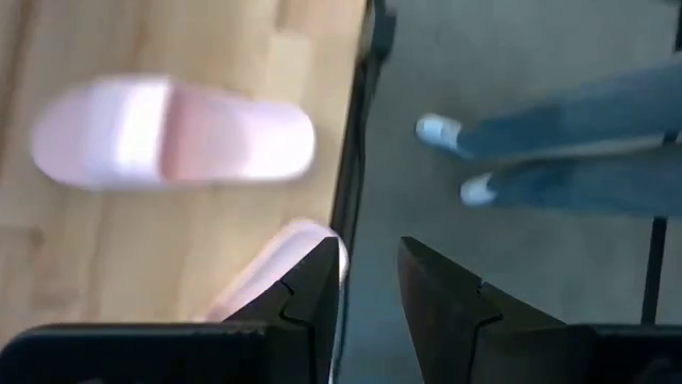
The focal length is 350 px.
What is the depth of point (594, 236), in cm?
142.5
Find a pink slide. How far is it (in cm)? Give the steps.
Pixel: (139, 132)
Opposite edges: (35, 135), (313, 127)
Size in pixels = √((313 - 35)² + (135 - 127)²) = 278 px
Physical size ≈ 27.6 cm
Depth = focal length · physical size / size in pixels = 350 · 27.6 / 278 = 34.7 cm
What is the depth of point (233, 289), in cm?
36.4
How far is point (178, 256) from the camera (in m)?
0.366
